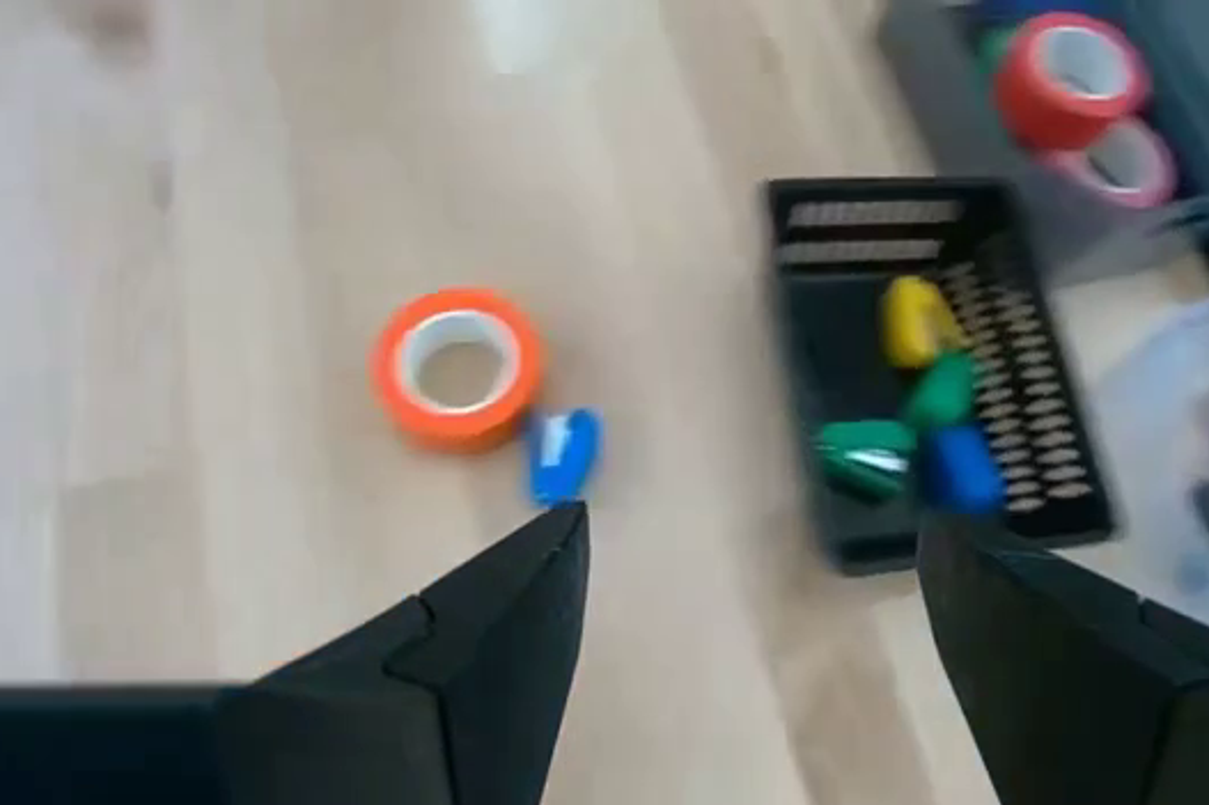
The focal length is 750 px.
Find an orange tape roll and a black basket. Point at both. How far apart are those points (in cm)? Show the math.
Orange tape roll: at (453, 317), depth ≈ 28.7 cm
Black basket: at (861, 230), depth ≈ 32.3 cm
Difference in the image plane ≈ 17.1 cm
Depth difference = 32.3 - 28.7 = 3.6 cm
Total distance = sqrt(difference in the image plane^2 + depth difference^2) = sqrt(17.1^2 + 3.6^2) = 17.5 cm
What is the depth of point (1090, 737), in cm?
6.9
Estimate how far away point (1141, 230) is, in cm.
31.2
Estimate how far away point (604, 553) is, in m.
0.29
